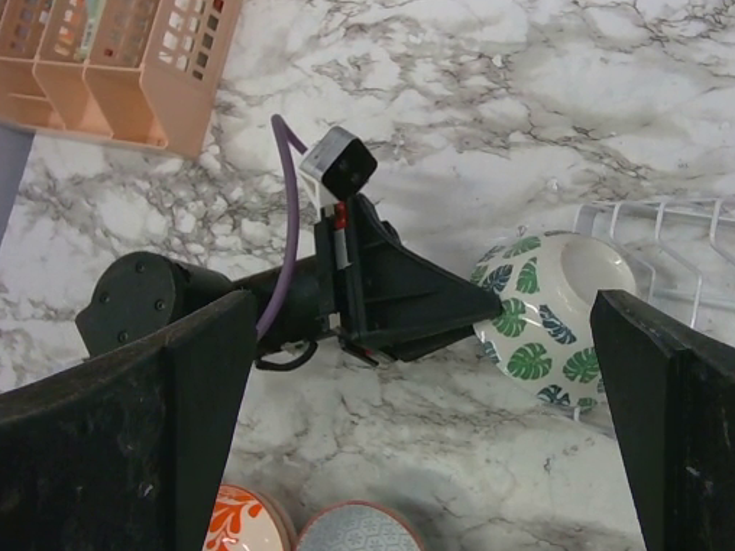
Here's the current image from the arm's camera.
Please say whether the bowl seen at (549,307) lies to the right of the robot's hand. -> Yes.
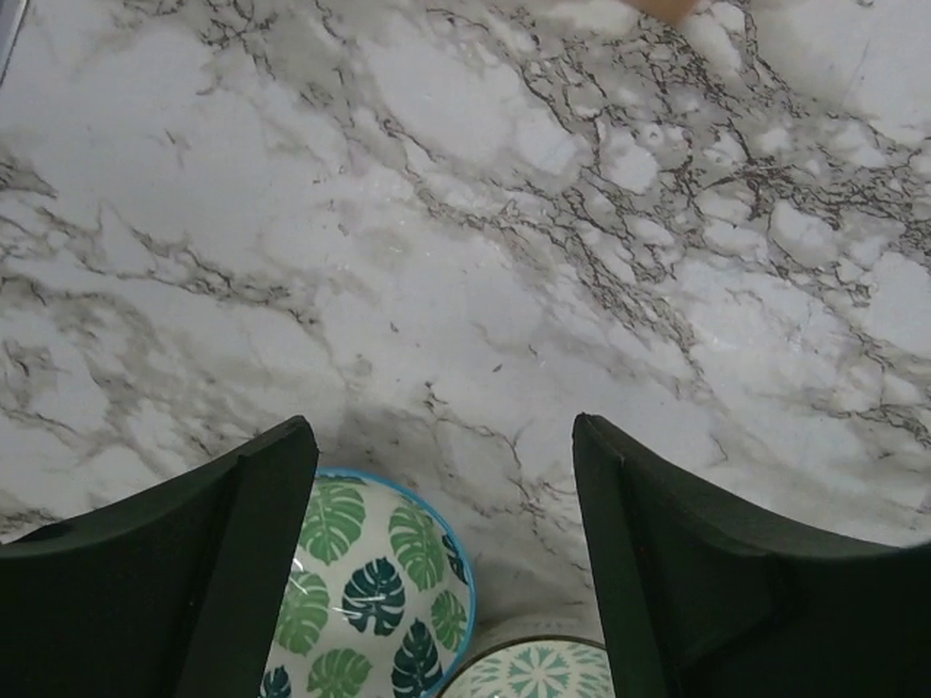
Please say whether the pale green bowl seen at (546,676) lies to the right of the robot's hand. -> Yes.
